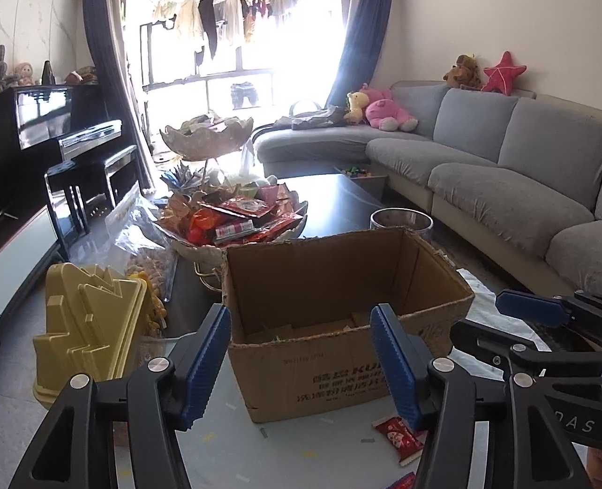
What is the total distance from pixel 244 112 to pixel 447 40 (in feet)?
9.47

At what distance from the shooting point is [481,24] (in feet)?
4.46

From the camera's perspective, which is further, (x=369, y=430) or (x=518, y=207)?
(x=518, y=207)

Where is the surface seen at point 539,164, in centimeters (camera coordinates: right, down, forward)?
(126.2, -41.0, 108.8)

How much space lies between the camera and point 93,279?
0.26m

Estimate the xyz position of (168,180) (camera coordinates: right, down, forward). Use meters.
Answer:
(-0.400, -0.191, 0.787)

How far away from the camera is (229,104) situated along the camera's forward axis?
146.28 inches

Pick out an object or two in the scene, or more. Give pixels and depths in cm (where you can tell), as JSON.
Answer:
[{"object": "piano", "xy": [65, 141], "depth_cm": 106.5}, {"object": "yellow moulded container", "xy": [87, 319], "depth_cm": 22.7}, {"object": "clear bag", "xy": [139, 230]}, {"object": "grey sofa", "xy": [514, 178]}, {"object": "open cardboard box", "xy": [331, 291], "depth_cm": 38.2}]

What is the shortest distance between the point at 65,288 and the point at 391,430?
36.4 cm

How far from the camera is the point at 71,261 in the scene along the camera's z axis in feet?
4.44

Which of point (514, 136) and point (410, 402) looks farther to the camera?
point (514, 136)

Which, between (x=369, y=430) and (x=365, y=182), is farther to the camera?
(x=365, y=182)

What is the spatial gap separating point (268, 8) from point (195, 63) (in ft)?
3.96

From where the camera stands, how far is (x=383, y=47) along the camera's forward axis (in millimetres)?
2326

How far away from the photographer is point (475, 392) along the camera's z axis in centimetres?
6.3

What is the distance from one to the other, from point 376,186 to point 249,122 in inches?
52.58

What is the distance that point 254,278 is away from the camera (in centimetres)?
34.6

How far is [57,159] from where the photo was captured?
103.3 cm
